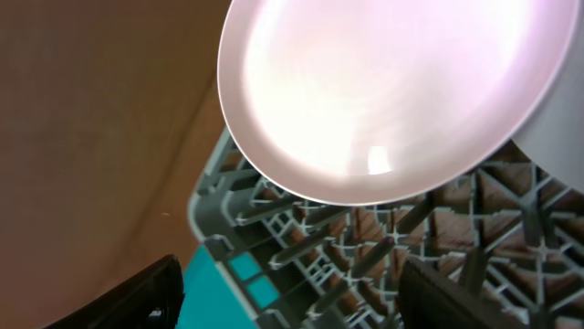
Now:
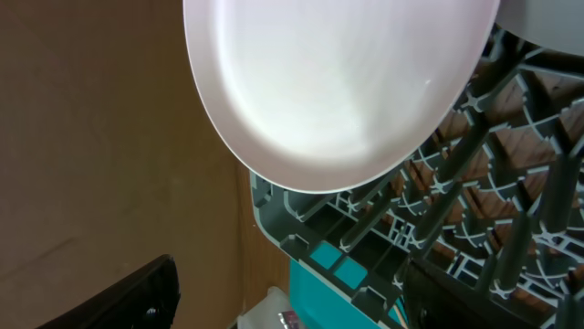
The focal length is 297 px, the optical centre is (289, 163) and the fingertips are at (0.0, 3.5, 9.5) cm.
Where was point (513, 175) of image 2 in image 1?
[436, 252]
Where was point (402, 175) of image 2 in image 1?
[345, 219]
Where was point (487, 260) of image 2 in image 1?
[386, 319]
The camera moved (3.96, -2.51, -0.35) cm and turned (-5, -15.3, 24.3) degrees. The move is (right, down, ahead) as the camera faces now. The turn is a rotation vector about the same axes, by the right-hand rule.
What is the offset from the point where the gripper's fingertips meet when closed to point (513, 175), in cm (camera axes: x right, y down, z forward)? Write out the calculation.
Same point in image 1: (436, 252)
Lens distortion: small
Corrected for the turn = (436, 252) rotated by (5, 15.3, -24.3) degrees = (573, 141)
Parallax in x = 573 - 513 = 60 px
Pixels from centre = 573 - 289 = 284 px
Depth = (focal length × move right - pixels from centre × move ahead) / parallax = (297 × 3.96 - 284 × (-0.35)) / 60 = (1176.12 - (-99.4)) / 60 = 1275.52 / 60 = 21.3 cm
Right of the camera ≈ 16.3 cm
Down from the camera ≈ 0.9 cm
Offset = (right, down, depth) - fingertips = (16.3, 0.9, 21.3) - (0.0, 3.5, 9.5) = (16.3, -2.6, 11.8) cm
Would the fingertips close on that exact spot? no
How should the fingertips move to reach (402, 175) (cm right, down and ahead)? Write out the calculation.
Same point in image 1: (345, 219)
Lens distortion: small
Corrected for the turn = (345, 219) rotated by (5, 15.3, -24.3) degrees = (445, 149)
Parallax in x = 445 - 402 = 43 px
Pixels from centre = 445 - 289 = 156 px
Depth = (focal length × move right - pixels from centre × move ahead) / parallax = (297 × 3.96 - 156 × (-0.35)) / 43 = (1176.12 - (-54.6)) / 43 = 1230.72 / 43 = 28.6 cm
Right of the camera = (x - centre x) × depth / focal length = (402 - 289) × 28.6 / 297 = 10.9 cm
Down from the camera = (y - centre y) × depth / focal length = (175 - 163) × 28.6 / 297 = 1.2 cm
Offset = (right, down, depth) - fingertips = (10.9, 1.2, 28.6) - (0.0, 3.5, 9.5) = (10.9, -2.3, 19.1) cm
Would the fingertips close on that exact spot? no
